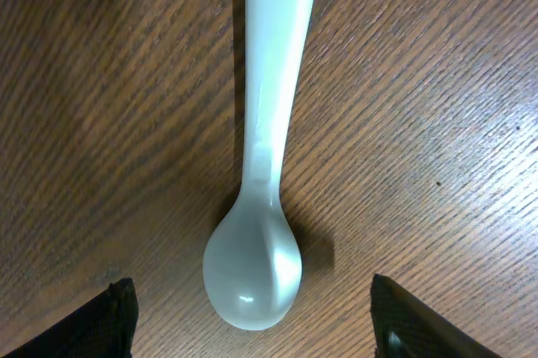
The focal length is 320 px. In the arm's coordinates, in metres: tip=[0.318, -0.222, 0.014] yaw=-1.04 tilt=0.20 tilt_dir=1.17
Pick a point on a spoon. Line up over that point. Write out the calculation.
Spoon: pixel (251, 255)
Where the gripper would land: (249, 273)
Error right in the picture ≈ 0.000 m
Error up in the picture ≈ 0.007 m
Picture right, in the arm's axes = (cos(yaw), sin(yaw)) = (cos(-1.04), sin(-1.04)) = (0.506, -0.862)
Picture up, in the arm's axes = (-sin(yaw), cos(yaw)) = (0.862, 0.506)
Move = error right × picture right + error up × picture up = 0.000 × (0.506, -0.862) + 0.007 × (0.862, 0.506) = (0.006, 0.004) m
New position = tip + move = (0.318, -0.222) + (0.006, 0.004) = (0.324, -0.218) m
Length of the move = √(0.006² + 0.004²) = 0.007 m
Already lined up (within 0.02 m)? 0.007 < 0.02, so yes
